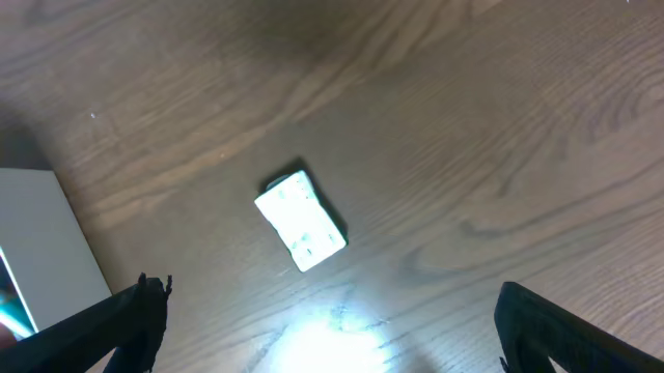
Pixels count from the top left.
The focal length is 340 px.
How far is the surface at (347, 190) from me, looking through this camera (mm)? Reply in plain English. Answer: From the viewpoint of this photo, the surface at (347, 190) is 355 mm away.
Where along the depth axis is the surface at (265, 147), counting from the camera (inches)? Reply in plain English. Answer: From where the picture was taken, the surface at (265, 147) is about 14.1 in away.
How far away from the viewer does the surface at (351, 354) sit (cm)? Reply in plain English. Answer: In this image, the depth of the surface at (351, 354) is roughly 35.3 cm.
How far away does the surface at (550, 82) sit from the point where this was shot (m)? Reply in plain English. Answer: The depth of the surface at (550, 82) is 0.353 m.
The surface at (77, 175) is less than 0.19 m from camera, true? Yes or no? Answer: no
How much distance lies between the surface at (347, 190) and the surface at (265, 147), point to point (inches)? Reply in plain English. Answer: The Euclidean distance from the surface at (347, 190) to the surface at (265, 147) measures 3.8 in.
